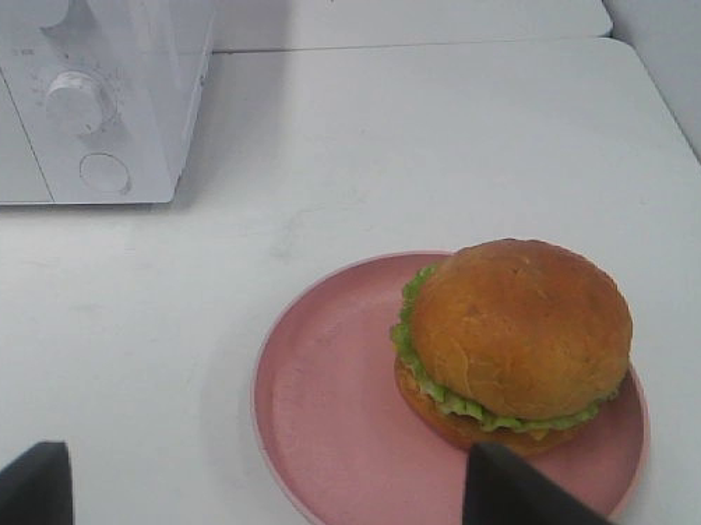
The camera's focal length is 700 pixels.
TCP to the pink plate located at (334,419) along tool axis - 0.255 metres
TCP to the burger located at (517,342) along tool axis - 0.192 metres
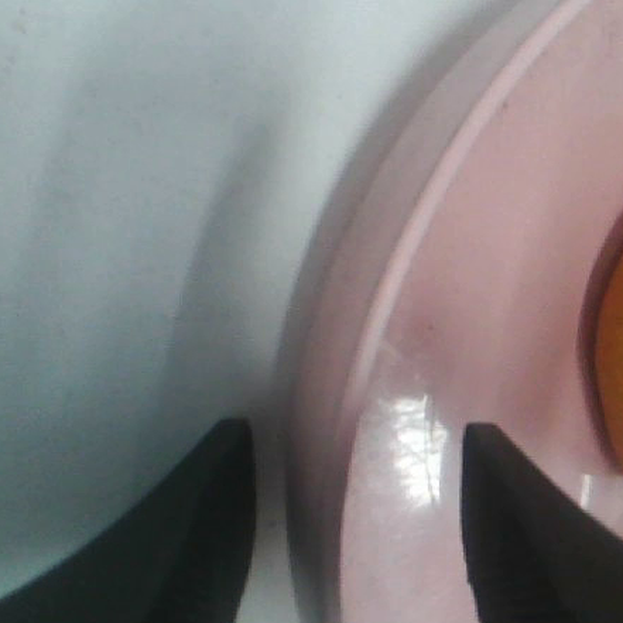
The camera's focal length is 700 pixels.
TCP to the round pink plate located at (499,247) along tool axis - 0.042 metres
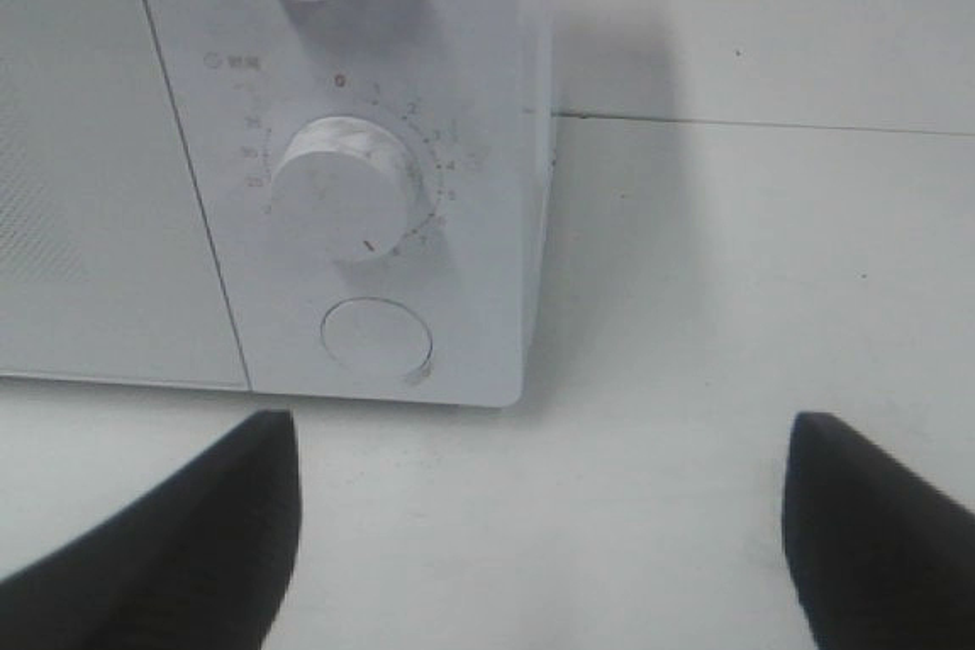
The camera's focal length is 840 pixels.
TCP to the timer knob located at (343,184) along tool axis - 0.110 metres
